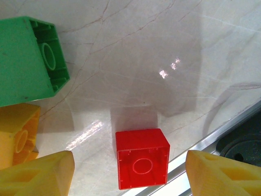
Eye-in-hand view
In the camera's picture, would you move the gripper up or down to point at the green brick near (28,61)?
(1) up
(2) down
1
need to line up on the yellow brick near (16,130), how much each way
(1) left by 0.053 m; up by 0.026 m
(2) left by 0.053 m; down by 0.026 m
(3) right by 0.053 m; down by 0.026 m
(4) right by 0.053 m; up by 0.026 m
1
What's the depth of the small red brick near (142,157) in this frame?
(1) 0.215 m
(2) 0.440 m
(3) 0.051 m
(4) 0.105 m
4
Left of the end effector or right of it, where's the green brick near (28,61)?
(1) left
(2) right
1
